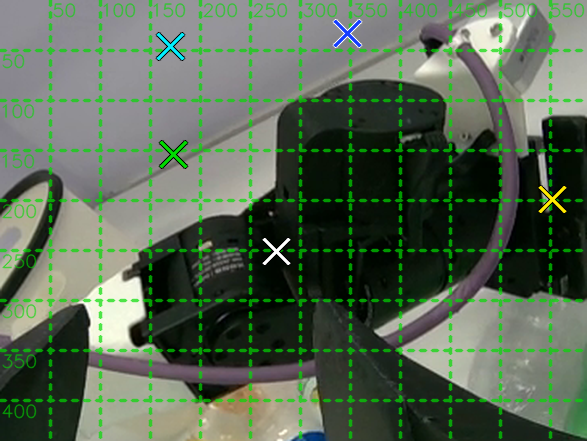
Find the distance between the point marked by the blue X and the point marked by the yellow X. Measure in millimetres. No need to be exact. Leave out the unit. 528
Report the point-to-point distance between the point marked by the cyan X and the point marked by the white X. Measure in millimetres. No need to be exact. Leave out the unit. 640
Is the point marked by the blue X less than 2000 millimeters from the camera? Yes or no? Yes
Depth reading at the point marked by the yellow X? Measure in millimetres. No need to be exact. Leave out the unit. 342
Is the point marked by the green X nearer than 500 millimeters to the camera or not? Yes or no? No
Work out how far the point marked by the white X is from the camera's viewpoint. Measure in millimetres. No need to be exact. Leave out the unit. 307
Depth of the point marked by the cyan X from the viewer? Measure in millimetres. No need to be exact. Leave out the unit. 872
